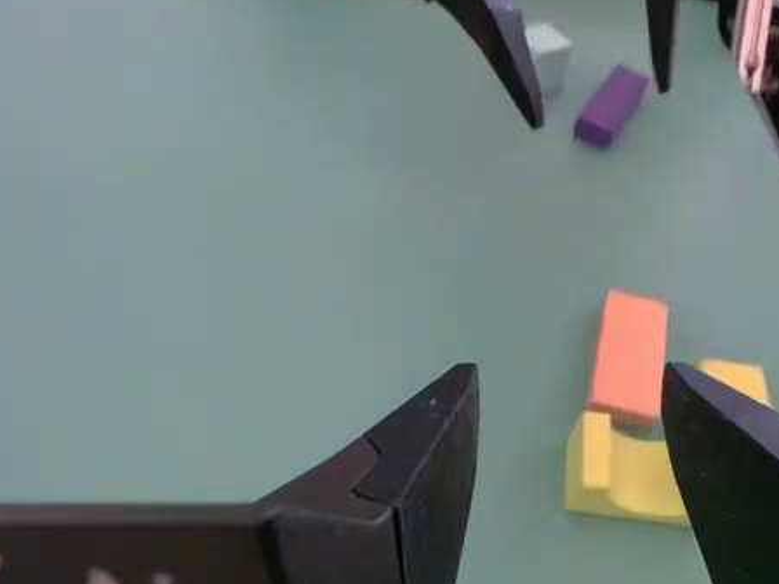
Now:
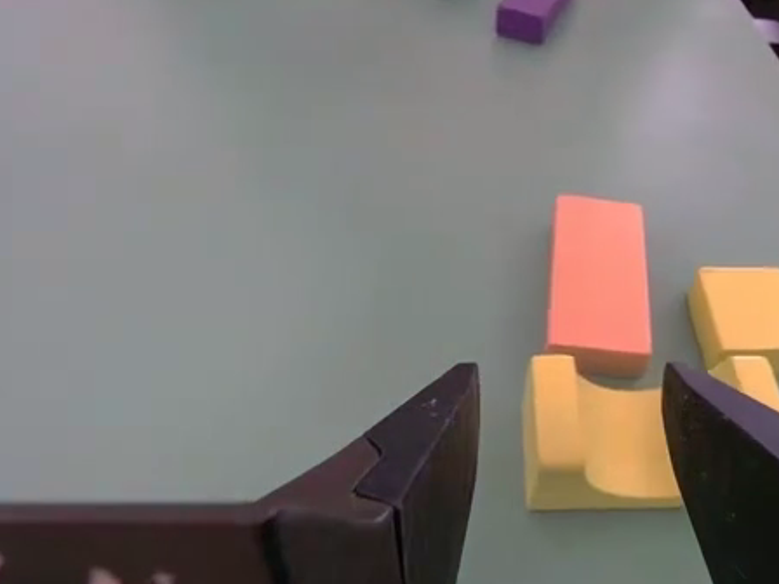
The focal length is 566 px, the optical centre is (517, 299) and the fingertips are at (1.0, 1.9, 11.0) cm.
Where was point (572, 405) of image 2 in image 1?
[607, 446]
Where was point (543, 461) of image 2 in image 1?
[583, 484]
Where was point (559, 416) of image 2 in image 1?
[596, 453]
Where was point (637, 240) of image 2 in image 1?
[661, 331]
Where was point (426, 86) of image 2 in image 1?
[516, 179]
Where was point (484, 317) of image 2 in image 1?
[535, 383]
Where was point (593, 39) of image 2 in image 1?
[652, 148]
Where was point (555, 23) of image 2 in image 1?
[622, 133]
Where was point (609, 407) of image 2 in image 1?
[633, 452]
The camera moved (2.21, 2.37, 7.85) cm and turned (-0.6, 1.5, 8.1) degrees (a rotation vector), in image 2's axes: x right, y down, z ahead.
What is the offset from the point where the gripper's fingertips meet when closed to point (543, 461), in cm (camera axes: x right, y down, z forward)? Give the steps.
Match in image 1: (583, 484)
Lens distortion: small
Corrected for the turn = (583, 484) rotated by (0.6, -1.5, -8.1) degrees = (593, 467)
Parallax in x = 593 - 543 = 50 px
Pixels from centre = 593 - 517 = 76 px
Depth = (focal length × move right - pixels from centre × move ahead) / parallax = (566 × 2.21 - 76 × 7.85) / 50 = (1250.86 - 596.6) / 50 = 654.26 / 50 = 13.1 cm
Right of the camera = (x - centre x) × depth / focal length = (543 - 517) × 13.1 / 566 = 0.6 cm
Down from the camera = (y - centre y) × depth / focal length = (461 - 299) × 13.1 / 566 = 3.7 cm
From the fingertips = (right, down, depth) - fingertips = (0.6, 3.7, 13.1) - (1.0, 1.9, 11.0) = (-0.4, 1.8, 2.1) cm
Between the fingers? no
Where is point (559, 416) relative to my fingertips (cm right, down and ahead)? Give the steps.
Match in image 1: (596, 453)
Lens distortion: small
Corrected for the turn = (596, 453) rotated by (0.6, -1.5, -8.1) degrees = (601, 435)
Parallax in x = 601 - 559 = 42 px
Pixels from centre = 601 - 517 = 84 px
Depth = (focal length × move right - pixels from centre × move ahead) / parallax = (566 × 2.21 - 84 × 7.85) / 42 = (1250.86 - 659.4) / 42 = 591.46 / 42 = 14.1 cm
Right of the camera = (x - centre x) × depth / focal length = (559 - 517) × 14.1 / 566 = 1.0 cm
Down from the camera = (y - centre y) × depth / focal length = (416 - 299) × 14.1 / 566 = 2.9 cm
From the fingertips = (right, down, depth) - fingertips = (1.0, 2.9, 14.1) - (1.0, 1.9, 11.0) = (0.0, 1.0, 3.1) cm
Between the fingers? no
